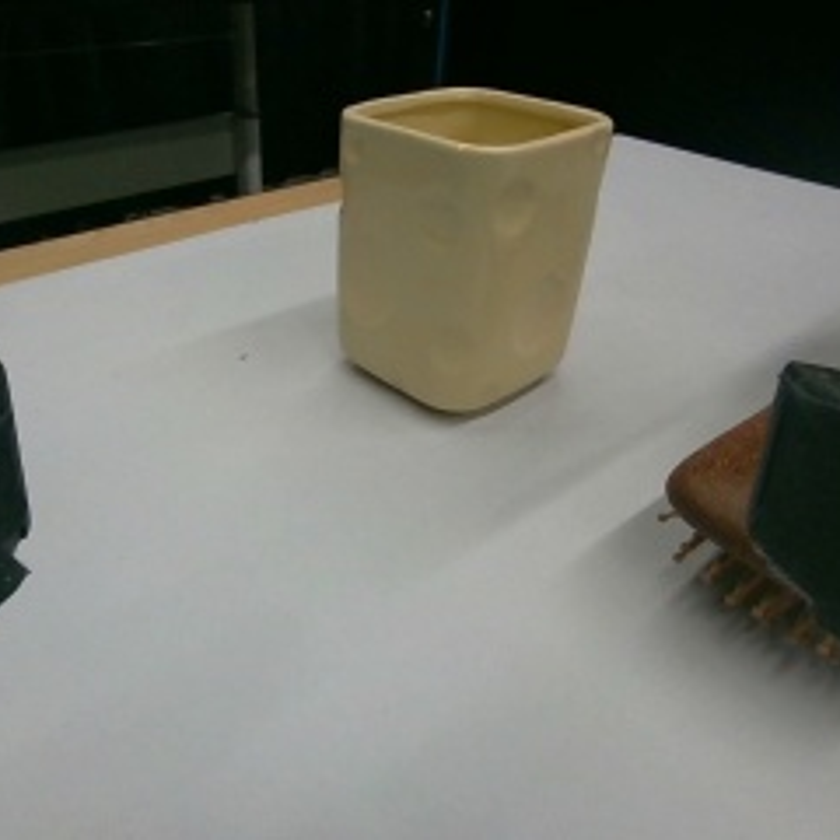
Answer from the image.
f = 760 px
breadth of the glossy cream ceramic cup (cm):
10
distance from camera to the glossy cream ceramic cup (cm):
25
